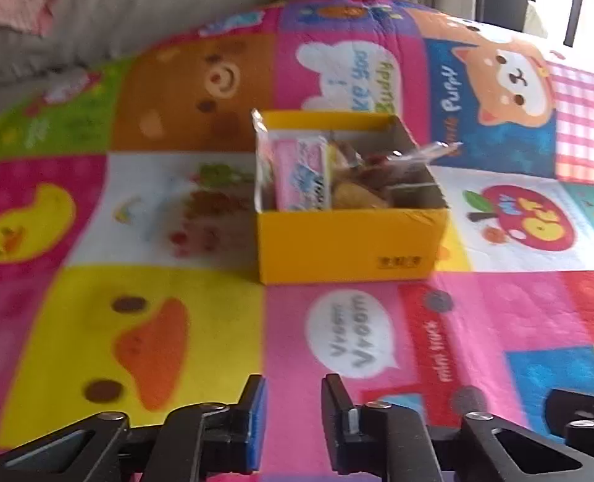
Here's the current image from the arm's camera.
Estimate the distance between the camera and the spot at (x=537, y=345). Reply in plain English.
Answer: Looks like 359mm.
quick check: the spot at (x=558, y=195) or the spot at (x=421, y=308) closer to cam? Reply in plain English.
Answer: I'd say the spot at (x=421, y=308).
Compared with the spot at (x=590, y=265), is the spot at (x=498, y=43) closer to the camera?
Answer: no
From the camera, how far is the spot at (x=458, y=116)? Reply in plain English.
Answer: Depth: 576mm.
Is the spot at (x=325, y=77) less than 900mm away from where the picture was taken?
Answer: yes
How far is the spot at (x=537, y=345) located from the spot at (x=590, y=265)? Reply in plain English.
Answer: About 158mm.
